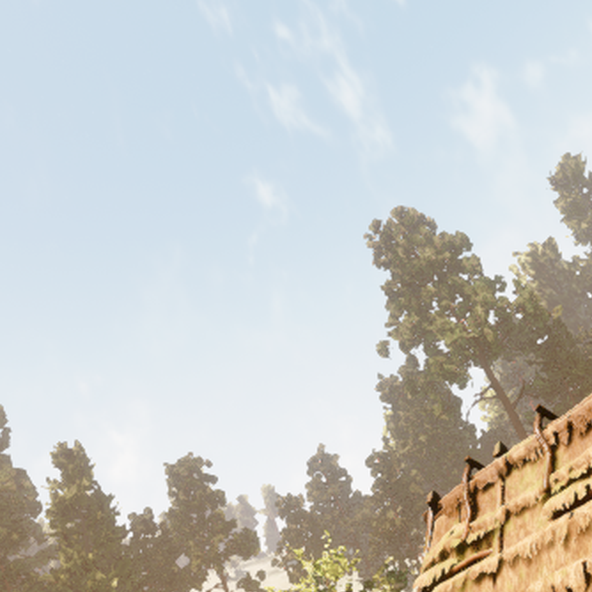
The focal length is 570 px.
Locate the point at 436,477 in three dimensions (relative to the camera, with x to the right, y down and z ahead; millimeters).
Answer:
(18139, 23419, 68259)

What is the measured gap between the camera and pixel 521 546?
7.70 m

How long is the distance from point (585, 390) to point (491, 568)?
52244 millimetres

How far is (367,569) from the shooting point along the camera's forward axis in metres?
71.4

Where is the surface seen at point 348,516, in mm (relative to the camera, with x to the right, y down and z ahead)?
(7111, 30031, 72504)

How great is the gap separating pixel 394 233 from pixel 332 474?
3386 cm

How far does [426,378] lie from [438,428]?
8.47 m

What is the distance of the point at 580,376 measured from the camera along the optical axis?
5640 cm

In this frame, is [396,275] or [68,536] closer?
[68,536]

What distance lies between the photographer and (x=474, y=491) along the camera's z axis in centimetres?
1039

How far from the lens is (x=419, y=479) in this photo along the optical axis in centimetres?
6728

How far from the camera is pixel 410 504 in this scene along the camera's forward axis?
200 ft

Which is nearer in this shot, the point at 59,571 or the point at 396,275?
the point at 59,571

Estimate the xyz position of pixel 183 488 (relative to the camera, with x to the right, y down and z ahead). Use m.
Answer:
(-12.78, 22.51, 64.58)

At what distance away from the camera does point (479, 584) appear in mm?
8120

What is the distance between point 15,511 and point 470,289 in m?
56.6

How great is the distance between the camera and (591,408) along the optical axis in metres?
8.64

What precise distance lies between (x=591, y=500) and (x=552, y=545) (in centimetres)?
85

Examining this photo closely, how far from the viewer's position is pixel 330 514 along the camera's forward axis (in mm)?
70845

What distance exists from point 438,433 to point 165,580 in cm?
3606
